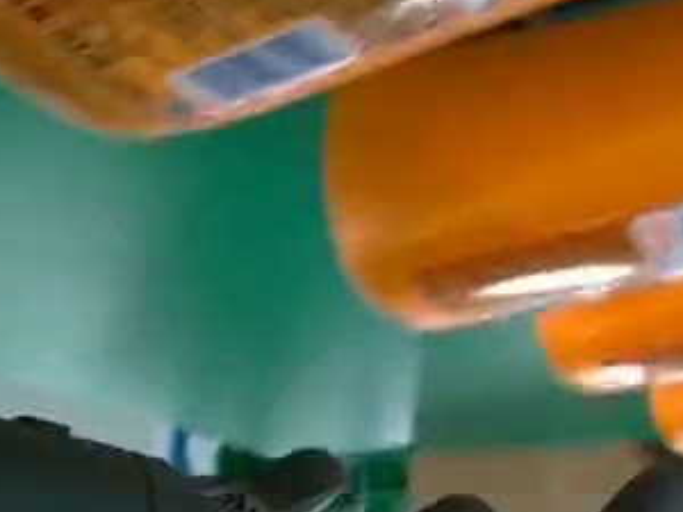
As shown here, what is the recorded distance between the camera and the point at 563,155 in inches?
8.94

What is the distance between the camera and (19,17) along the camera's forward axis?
16.1 centimetres

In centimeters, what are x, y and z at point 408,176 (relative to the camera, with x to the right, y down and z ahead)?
(1.7, -2.0, 24.5)

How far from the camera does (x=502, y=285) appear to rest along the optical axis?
255 millimetres

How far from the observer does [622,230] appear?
235mm

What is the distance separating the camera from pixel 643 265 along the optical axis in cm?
24.6

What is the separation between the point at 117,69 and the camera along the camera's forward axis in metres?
0.169

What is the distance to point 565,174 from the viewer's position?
0.228 meters

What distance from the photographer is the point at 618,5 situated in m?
0.235

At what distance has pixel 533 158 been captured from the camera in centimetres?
23.0
